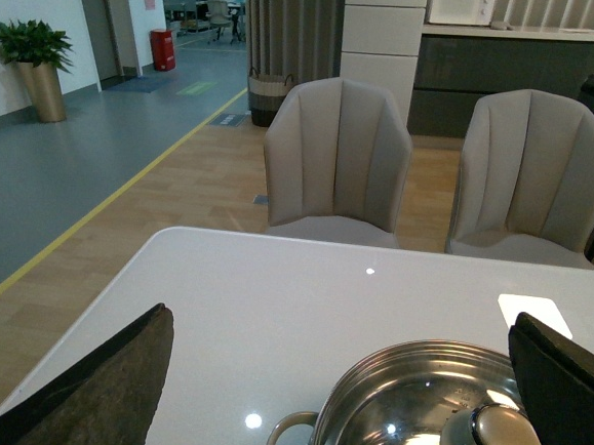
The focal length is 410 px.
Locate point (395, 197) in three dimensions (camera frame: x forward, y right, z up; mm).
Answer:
(1367, 329, 83)

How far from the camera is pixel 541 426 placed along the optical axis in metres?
0.086

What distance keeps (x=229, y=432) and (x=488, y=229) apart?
4.061 ft

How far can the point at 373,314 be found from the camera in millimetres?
635

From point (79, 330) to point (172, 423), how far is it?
23.1 centimetres

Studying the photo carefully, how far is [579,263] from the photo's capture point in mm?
1266

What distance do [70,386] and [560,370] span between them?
9.3 cm

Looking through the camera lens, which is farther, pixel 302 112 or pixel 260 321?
pixel 302 112

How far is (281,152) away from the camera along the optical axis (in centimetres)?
138.8

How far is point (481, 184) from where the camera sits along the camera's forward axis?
1.309 meters

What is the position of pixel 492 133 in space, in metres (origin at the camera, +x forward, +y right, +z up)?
(1.279, 0.614, 0.278)

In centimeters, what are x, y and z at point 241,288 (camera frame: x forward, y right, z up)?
(69.1, -9.3, -11.2)

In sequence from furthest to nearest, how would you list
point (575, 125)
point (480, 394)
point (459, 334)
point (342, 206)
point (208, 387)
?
1. point (342, 206)
2. point (575, 125)
3. point (459, 334)
4. point (208, 387)
5. point (480, 394)

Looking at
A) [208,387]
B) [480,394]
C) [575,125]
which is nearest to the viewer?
[480,394]

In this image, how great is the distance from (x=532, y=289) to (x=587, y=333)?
109 millimetres

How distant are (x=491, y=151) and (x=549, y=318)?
795 mm

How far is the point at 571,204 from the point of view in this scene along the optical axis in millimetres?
1289

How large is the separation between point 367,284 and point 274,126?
0.803 m

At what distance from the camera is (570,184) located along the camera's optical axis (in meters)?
1.276

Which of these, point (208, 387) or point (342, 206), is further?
point (342, 206)

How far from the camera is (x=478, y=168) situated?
128.2cm

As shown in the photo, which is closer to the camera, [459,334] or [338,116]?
[459,334]

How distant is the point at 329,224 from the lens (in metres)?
1.498
